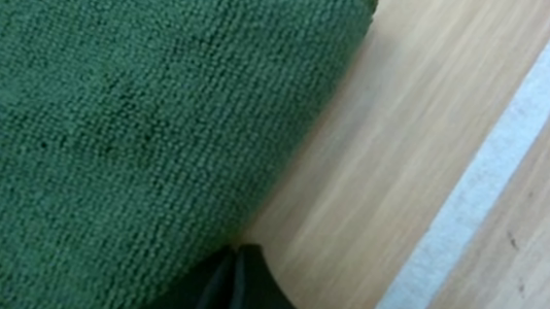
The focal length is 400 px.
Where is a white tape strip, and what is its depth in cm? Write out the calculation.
Position in the image: (437, 253)
Edge pixels: (476, 155), (510, 177)
Size in the image = √((510 - 476)² + (177 - 155)²) = 40 px
True size ≈ 1.2 cm
Depth = focal length × true size / size in the image = 400 × 1.2 / 40 = 12.0 cm
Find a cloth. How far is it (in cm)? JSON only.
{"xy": [150, 53], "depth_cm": 10.5}
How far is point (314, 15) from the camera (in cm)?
10.4
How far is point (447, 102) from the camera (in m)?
0.12
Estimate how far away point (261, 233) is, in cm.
12.6
